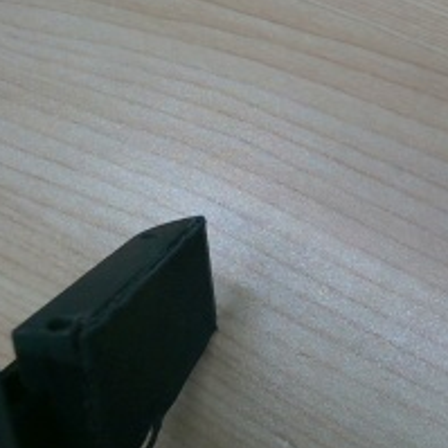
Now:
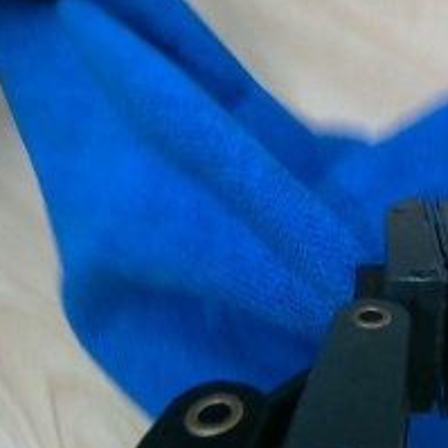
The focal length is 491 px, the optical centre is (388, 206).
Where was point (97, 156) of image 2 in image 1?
out of view
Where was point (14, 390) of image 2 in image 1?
out of view
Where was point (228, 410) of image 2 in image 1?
on the gripper
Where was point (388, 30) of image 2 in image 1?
out of view
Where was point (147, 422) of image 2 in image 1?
out of view
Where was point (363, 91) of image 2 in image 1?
out of view
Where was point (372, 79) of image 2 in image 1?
out of view
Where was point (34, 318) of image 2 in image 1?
out of view
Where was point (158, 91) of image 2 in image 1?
out of view
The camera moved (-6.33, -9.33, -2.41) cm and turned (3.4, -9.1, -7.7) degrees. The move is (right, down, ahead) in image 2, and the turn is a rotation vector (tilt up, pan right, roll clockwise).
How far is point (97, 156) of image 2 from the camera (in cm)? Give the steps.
In image 1: out of view, so can't triangulate
Estimated depth ~ 18.0 cm
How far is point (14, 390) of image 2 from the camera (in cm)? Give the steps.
In image 1: out of view, so can't triangulate
Estimated depth ~ 17.4 cm
